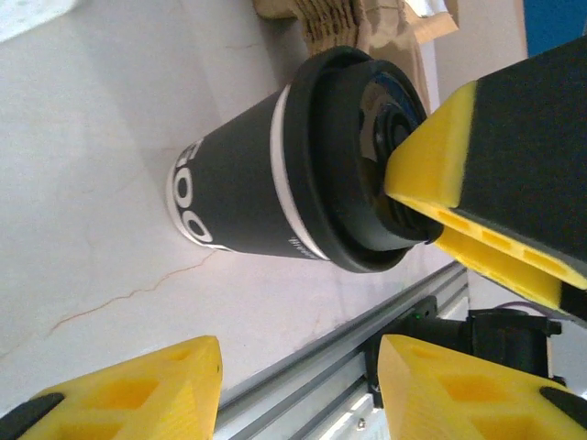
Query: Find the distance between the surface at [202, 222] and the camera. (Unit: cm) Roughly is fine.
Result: 17 centimeters
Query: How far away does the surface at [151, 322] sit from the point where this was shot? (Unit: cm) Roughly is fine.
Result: 18 centimeters
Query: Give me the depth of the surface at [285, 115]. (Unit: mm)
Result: 120 millimeters
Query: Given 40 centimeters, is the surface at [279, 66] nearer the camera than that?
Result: yes
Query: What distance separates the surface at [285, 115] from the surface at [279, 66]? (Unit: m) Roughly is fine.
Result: 0.18 meters
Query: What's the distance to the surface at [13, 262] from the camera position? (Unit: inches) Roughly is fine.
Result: 6 inches
